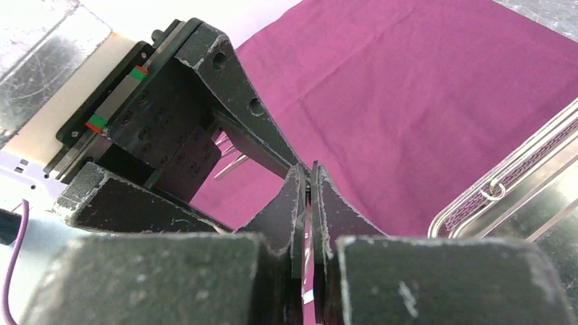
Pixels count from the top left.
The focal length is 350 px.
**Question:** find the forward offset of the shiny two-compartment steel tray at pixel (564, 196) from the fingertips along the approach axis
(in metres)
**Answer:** 0.069 m

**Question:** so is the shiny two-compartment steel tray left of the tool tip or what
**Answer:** no

